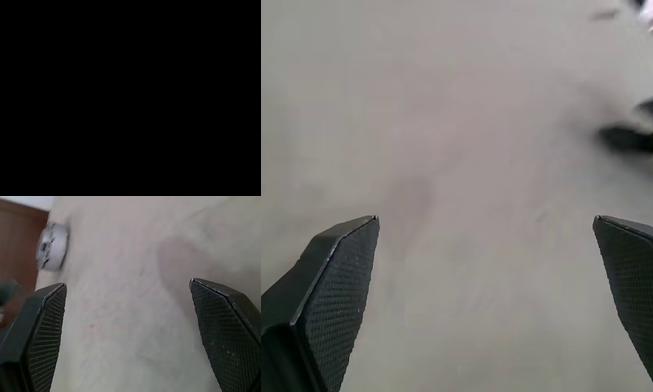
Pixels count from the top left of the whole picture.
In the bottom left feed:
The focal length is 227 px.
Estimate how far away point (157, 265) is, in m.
0.15
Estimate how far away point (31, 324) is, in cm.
6.5
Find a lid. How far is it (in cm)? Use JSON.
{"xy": [53, 246], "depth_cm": 39.1}
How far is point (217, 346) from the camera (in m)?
0.08
